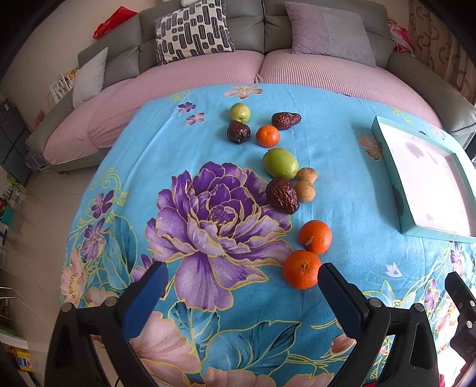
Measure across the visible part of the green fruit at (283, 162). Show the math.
Real span: about 4.7 cm
Opposite edges: (262, 160), (298, 165)
Span in the image = sqrt((298 - 262)^2 + (165 - 160)^2) = 36 px
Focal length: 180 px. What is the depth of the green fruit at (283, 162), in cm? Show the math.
Depth = focal length * real span / span in the image = 180 * 4.7 / 36 = 23.5 cm
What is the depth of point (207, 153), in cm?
27.3
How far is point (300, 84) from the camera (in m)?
0.413
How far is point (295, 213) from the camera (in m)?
0.213
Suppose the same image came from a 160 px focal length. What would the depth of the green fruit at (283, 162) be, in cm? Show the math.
Depth = focal length * real span / span in the image = 160 * 4.7 / 36 = 20.9 cm
